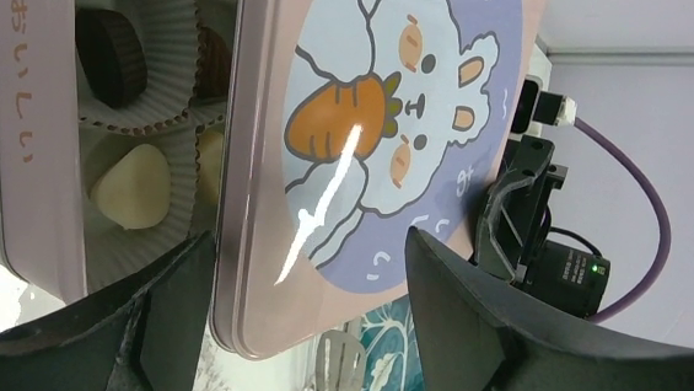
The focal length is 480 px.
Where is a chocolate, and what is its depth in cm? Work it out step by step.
Pixel: (106, 39)
Edges: (96, 10), (127, 104)
Size in pixels = √((127 − 96)² + (104 − 10)²) = 99 px
Actual size ≈ 3.5 cm
Distance = focal length × actual size / size in pixels = 480 × 3.5 / 99 = 17.0 cm
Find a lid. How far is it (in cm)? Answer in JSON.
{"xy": [391, 14], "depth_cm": 15.9}
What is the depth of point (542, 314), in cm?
8.3
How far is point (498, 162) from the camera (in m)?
0.27
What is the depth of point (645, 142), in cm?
88.7
